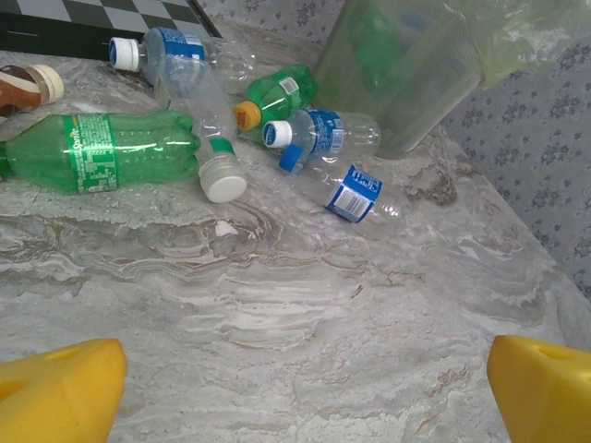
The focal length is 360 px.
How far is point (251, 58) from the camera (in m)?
0.443
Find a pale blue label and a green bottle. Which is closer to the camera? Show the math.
Pale blue label: pixel (357, 193), depth ~ 39.1 cm
Green bottle: pixel (83, 152), depth ~ 26.1 cm
Comparison: 26.1 < 39.1
Closer: green bottle
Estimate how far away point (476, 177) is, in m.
0.691
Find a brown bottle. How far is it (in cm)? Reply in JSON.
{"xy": [31, 87], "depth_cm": 29.7}
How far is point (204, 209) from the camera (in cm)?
34.5
